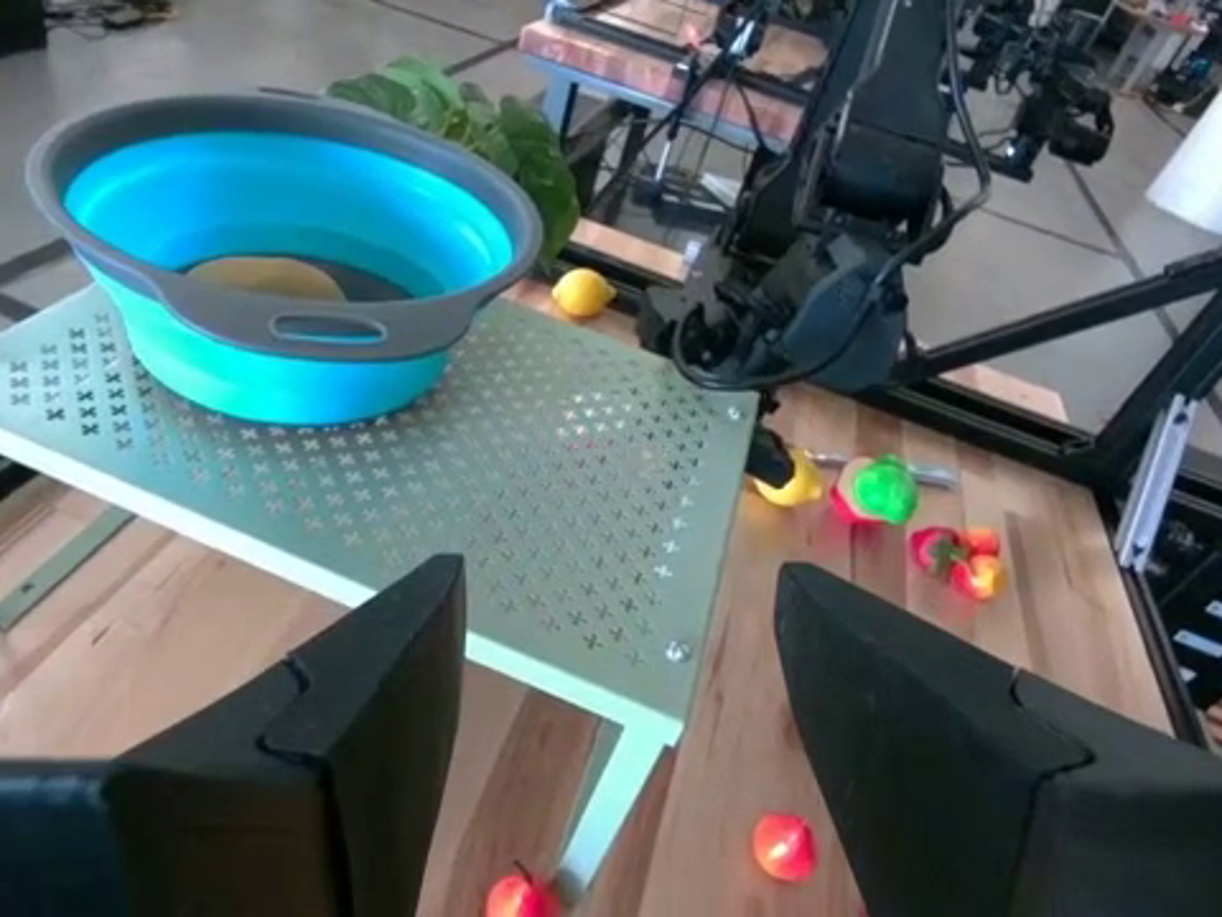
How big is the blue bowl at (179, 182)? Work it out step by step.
Actual span ≈ 15.3 cm
Edges: (53, 220), (497, 294)
Span in pixels = sqrt((497 - 53)^2 + (294 - 220)^2) = 450 px
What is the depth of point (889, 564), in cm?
61.1
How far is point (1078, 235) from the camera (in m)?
3.818
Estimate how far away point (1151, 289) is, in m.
0.653
